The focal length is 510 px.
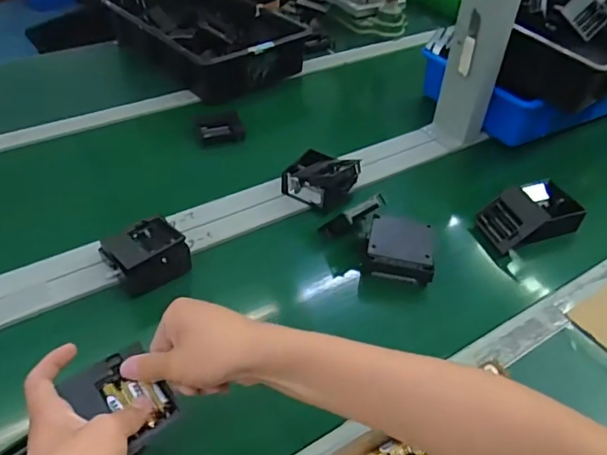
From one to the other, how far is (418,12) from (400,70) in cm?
32.5

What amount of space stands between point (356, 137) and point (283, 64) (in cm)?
64.6

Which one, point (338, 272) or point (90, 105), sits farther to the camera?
point (90, 105)

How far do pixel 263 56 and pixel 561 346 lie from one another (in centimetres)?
73.6

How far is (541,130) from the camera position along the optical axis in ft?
2.927

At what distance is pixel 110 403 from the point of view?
42.5cm

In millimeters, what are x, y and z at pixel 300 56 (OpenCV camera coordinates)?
(-5, -369, 1109)

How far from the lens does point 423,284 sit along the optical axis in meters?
0.661

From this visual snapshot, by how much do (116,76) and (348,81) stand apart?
2.278 ft

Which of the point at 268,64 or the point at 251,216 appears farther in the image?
the point at 268,64

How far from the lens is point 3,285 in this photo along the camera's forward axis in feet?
2.083

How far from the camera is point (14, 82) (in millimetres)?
1106

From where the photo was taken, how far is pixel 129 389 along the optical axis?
0.436 meters

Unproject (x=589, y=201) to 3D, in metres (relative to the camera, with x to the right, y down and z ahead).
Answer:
(0.612, -0.055, 1.099)

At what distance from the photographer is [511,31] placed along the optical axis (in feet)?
2.650

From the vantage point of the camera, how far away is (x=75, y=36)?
5.559 feet

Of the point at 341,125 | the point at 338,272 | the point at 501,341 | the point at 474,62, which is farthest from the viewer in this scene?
the point at 341,125

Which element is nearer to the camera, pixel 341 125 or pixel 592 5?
pixel 592 5

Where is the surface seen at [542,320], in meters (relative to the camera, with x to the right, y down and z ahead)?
(0.288, 0.112, 0.618)

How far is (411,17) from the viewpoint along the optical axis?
1488 mm

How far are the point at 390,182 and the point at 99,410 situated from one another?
0.586 m

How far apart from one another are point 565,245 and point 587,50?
0.399 meters

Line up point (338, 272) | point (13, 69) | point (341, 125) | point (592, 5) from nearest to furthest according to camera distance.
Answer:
point (338, 272), point (592, 5), point (13, 69), point (341, 125)
